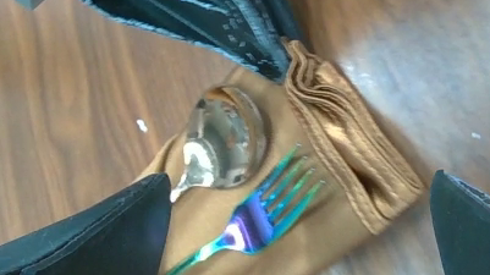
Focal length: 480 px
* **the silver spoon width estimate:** 3.2 cm
